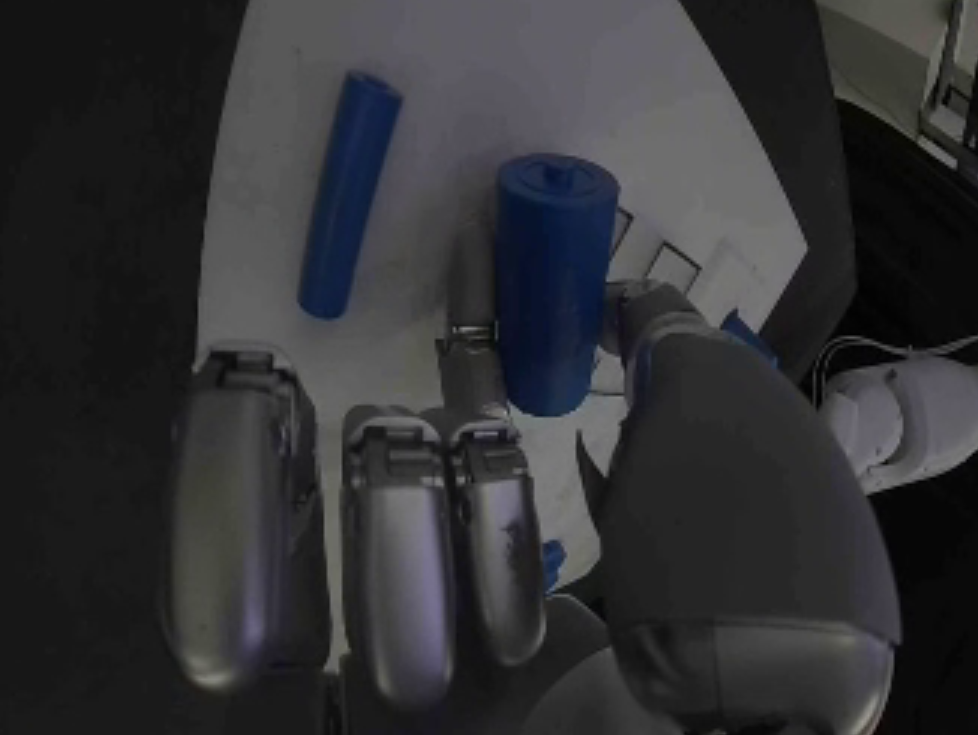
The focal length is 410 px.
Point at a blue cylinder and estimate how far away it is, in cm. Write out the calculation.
Position in the image: (367, 112)
Endpoints: (314, 312), (375, 80)
Apparent span = √((375 − 314)² + (312 − 80)²) = 240 px
Actual span ≈ 5.0 cm
Depth = focal length × actual span ÷ apparent span = 410 × 5.0 ÷ 240 = 8.5 cm
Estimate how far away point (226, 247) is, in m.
0.09
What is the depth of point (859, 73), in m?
1.00
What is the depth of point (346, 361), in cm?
12.7
